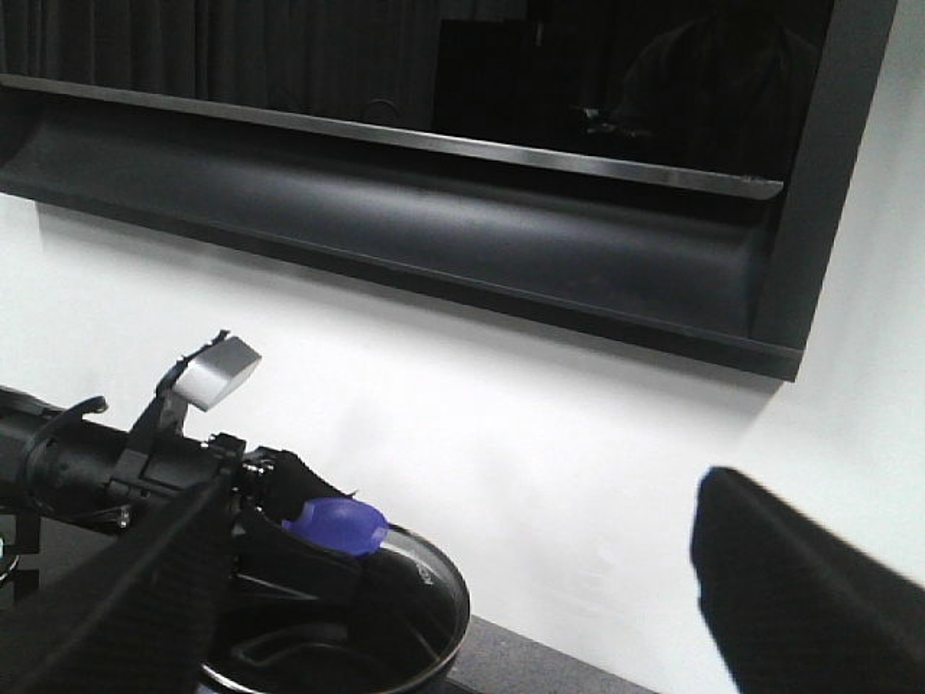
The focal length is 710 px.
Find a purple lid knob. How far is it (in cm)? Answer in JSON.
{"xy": [349, 527], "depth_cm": 43.7}
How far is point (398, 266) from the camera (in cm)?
60.0
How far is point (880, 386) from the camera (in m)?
0.53
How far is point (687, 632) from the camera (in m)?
0.62
